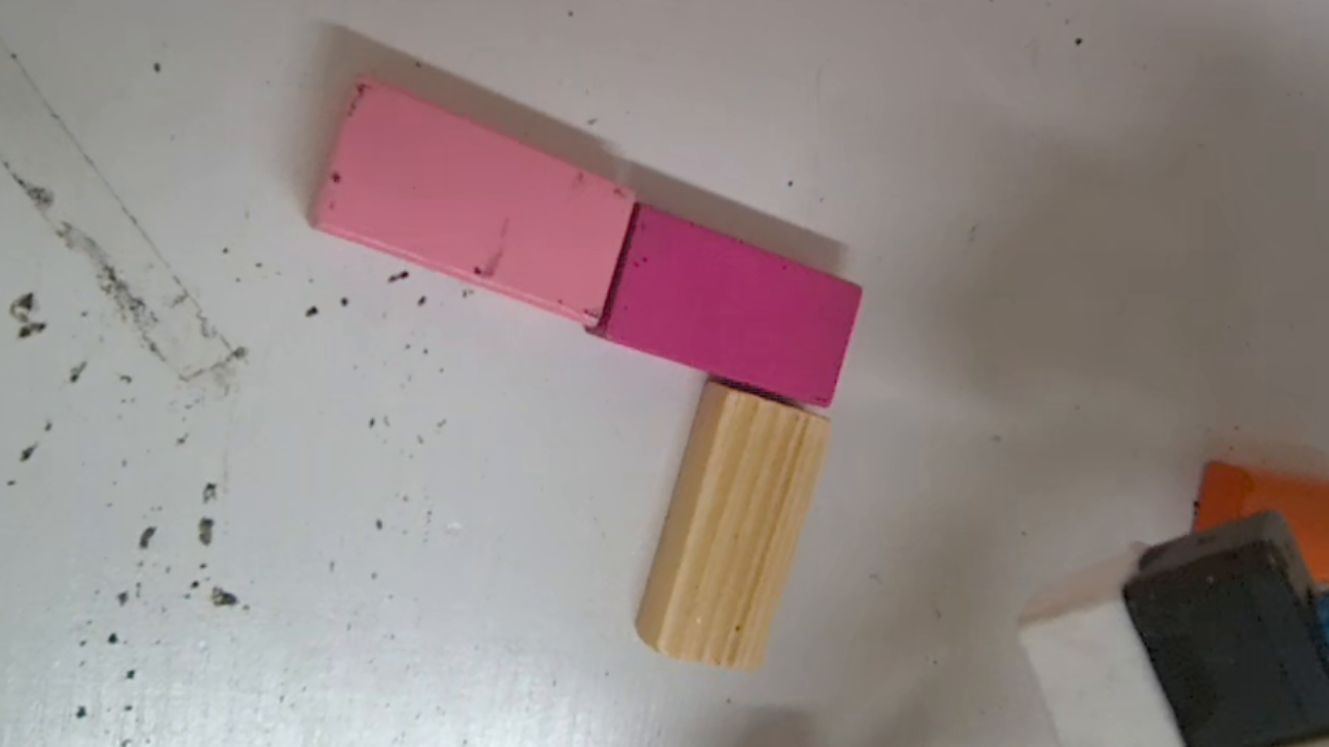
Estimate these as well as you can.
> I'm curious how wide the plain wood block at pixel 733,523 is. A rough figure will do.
About 3 cm
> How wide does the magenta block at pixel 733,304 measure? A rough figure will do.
About 3 cm
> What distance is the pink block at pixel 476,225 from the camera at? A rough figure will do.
About 20 cm
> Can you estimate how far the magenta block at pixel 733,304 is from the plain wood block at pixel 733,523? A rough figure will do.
About 5 cm
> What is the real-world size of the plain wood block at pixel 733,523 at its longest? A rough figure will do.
About 6 cm
